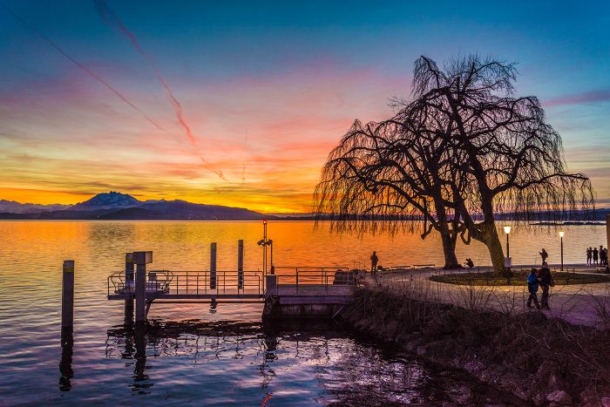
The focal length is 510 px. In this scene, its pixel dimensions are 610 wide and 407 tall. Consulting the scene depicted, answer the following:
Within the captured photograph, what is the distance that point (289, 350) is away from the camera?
2400cm

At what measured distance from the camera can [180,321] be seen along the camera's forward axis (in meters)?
31.8

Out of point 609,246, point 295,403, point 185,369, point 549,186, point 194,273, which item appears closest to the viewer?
point 295,403

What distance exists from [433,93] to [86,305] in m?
28.6

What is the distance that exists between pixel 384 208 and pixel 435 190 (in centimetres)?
297

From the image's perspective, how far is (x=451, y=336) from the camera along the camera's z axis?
2102 centimetres

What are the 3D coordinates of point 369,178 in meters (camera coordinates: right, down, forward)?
(3.66, -1.43, 28.88)

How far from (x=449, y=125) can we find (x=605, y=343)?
50.3 feet

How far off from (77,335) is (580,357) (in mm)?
24408

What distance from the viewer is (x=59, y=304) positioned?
37.9 m

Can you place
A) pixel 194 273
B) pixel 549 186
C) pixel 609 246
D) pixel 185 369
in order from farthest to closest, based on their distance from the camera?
pixel 194 273
pixel 609 246
pixel 549 186
pixel 185 369

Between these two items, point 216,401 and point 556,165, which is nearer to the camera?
point 216,401

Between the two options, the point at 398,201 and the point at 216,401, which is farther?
the point at 398,201

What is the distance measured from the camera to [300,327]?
2847 centimetres

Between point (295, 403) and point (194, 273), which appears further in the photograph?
point (194, 273)

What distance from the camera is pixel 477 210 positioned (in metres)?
26.8

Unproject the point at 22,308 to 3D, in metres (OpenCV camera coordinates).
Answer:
(-20.01, 7.40, 36.22)

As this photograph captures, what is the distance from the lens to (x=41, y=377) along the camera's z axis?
20234 millimetres

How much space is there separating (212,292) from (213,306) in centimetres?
215

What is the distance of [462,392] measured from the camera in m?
16.6

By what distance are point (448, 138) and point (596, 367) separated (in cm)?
1509

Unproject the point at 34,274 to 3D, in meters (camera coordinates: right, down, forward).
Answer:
(-30.35, 8.02, 57.41)

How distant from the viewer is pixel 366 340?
2506 cm
